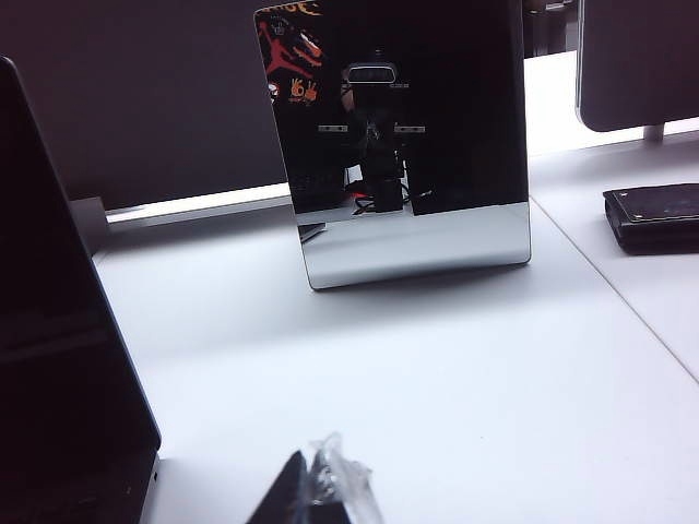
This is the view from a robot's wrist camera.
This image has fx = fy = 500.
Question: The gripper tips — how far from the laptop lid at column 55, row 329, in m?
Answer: ~0.199 metres

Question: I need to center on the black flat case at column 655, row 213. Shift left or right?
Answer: right

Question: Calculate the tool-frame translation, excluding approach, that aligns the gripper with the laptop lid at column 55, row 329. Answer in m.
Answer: left by 0.139 metres, then down by 0.072 metres

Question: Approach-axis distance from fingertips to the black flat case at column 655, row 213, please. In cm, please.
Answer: ~32.7 centimetres

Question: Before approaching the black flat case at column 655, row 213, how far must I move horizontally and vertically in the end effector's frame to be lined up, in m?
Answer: right by 0.258 metres, then down by 0.107 metres

